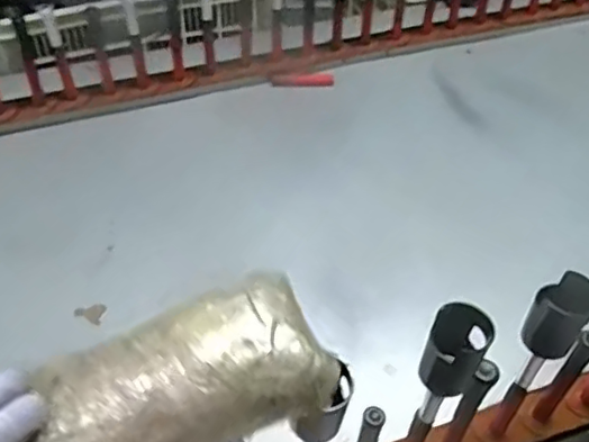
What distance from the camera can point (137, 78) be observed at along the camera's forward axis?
41.56 inches

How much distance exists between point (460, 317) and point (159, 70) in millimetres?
719

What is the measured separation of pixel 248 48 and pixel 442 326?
72.5 cm

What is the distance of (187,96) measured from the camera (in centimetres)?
107.1

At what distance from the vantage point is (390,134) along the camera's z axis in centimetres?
103.7

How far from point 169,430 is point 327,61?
0.897m

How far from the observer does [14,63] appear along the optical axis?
1.103 metres

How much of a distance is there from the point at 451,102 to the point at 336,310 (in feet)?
1.425

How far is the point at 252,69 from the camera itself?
3.661 ft

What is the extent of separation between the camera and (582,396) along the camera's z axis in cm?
69.8

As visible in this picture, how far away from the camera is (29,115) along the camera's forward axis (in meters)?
1.015

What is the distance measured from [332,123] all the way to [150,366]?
0.772m

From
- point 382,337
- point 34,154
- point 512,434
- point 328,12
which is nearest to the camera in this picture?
point 512,434

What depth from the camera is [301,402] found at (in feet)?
1.166

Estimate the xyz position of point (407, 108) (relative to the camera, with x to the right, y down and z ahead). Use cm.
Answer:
(17.9, -17.8, 106.9)

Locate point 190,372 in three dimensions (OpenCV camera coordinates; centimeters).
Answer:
(-5.2, 7.7, 34.2)

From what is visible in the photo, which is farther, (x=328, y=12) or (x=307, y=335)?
(x=328, y=12)

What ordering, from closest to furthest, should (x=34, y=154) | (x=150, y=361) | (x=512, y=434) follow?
(x=150, y=361)
(x=512, y=434)
(x=34, y=154)

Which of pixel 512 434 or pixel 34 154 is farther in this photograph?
pixel 34 154

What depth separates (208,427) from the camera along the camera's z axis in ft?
1.136

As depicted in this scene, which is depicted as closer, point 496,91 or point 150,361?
point 150,361

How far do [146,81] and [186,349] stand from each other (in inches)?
30.79

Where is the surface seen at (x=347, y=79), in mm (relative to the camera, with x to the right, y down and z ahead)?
(89, -236, 1123)
